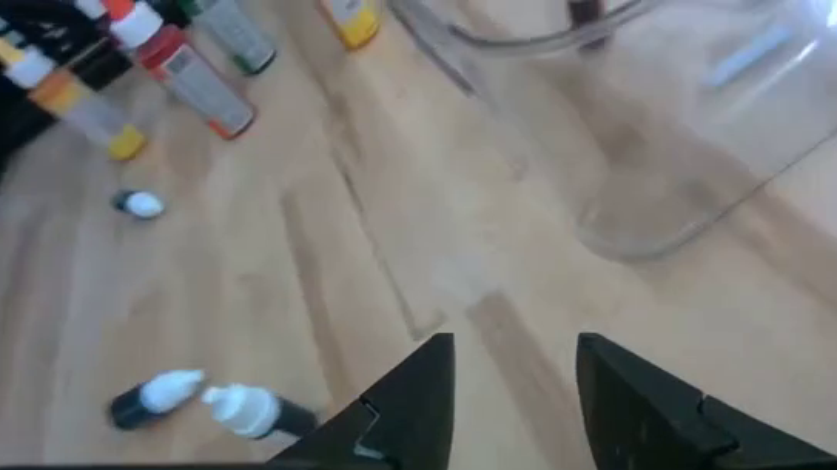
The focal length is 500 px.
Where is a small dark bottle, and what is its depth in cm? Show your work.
Position in the image: (157, 395)
Endpoints: (111, 420), (202, 375)
Span in pixels = sqrt((202 - 111)**2 + (420 - 375)**2) = 102 px
Real span ~ 4.9 cm
Distance = focal length * real span / span in pixels = 500 * 4.9 / 102 = 24.0 cm
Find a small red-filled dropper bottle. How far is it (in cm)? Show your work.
Position in the image: (157, 43)
Endpoints: (159, 79), (191, 47)
Span in pixels = sqrt((191 - 159)**2 + (79 - 47)**2) = 45 px
Real span ~ 3.1 cm
Distance = focal length * real span / span in pixels = 500 * 3.1 / 45 = 34.4 cm
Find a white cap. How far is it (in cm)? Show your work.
Position in the image: (242, 406)
Endpoints: (207, 389), (273, 422)
Span in pixels = sqrt((273 - 207)**2 + (422 - 389)**2) = 74 px
Real span ~ 2.7 cm
Distance = focal length * real span / span in pixels = 500 * 2.7 / 74 = 18.2 cm
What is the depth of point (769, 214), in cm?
18.0
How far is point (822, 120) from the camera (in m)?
0.19
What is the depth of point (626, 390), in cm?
7.8
